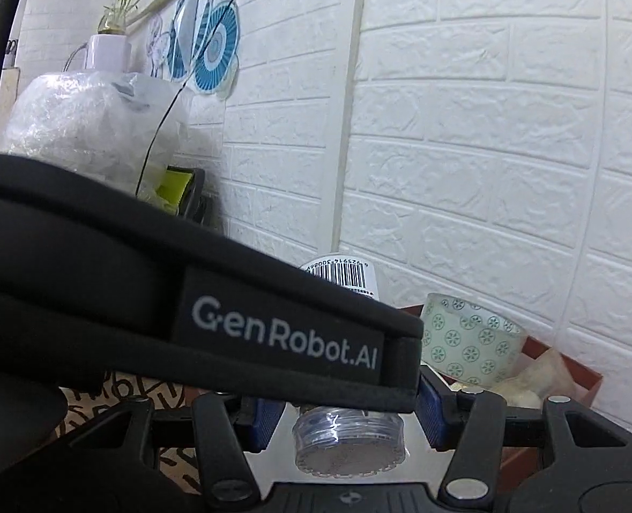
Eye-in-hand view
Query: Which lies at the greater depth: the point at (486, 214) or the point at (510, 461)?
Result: the point at (486, 214)
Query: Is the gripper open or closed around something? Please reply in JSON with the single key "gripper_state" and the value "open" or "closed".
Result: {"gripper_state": "closed"}
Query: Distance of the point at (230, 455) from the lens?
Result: 0.067 m
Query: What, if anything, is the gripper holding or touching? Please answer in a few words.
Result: A clear plastic container
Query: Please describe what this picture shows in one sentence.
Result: The picture shows a close view of a black gripper in front of a white brick-patterned wall, with a clear plastic container between its jaws and various household items around it.
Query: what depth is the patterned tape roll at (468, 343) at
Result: 0.262 m
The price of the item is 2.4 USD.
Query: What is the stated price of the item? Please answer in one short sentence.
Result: The stated price of the item is 2.4 USD.
